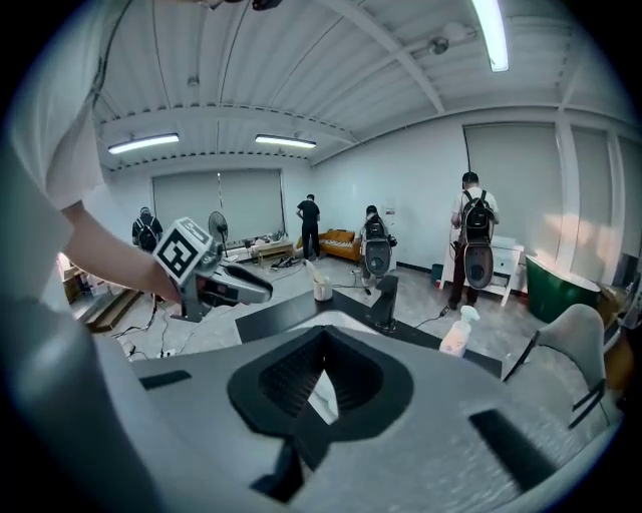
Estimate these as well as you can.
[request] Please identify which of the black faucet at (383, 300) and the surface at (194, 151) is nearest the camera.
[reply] The black faucet at (383, 300)
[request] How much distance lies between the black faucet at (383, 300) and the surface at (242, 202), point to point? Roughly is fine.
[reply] About 4.6 metres
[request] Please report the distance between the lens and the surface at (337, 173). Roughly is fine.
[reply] About 4.0 metres
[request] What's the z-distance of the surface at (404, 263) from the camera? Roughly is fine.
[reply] About 2.9 metres
